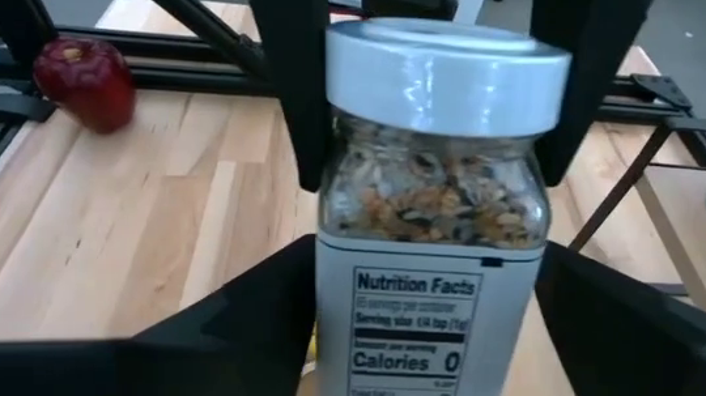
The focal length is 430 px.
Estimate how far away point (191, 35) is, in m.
0.504
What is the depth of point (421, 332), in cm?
8.3
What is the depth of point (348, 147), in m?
0.079
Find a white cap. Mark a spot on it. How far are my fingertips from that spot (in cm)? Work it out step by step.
Where the fingertips would meet: pixel (432, 255), depth ≈ 10.9 cm
White cap: pixel (430, 76), depth ≈ 6.3 cm
Forward = object depth − fingertip depth = 6.3 − 10.9 = -4.6 cm
Right of the fingertips ≈ -0.5 cm
Down from the fingertips ≈ -3.4 cm
Straight-line distance = √(forward² + right² + down²) = √((-4.6)² + (-0.5)² + (-3.4)²) = 5.7 cm
